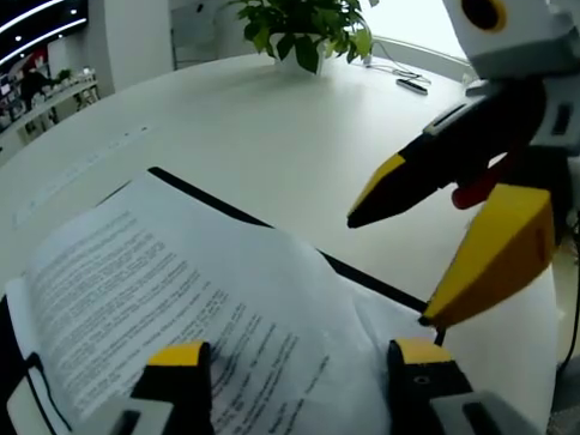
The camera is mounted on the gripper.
need distance the spot at pixel 270,199 to the top page located at 188,288
Around 10.7cm

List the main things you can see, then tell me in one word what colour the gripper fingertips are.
Yellow

Is the spot at pixel 392,322 or the spot at pixel 296,424 the nearer one?
The spot at pixel 296,424

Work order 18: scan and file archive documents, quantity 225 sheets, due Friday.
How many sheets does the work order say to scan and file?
The work order says to scan and file 225 sheets.

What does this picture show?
Robot grippers with coloured tips are positioned over printed papers on a white table, with a potted plant farther back.

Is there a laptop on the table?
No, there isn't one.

Depth of the top page located at 188,288 from the viewer?
Around 14.2cm

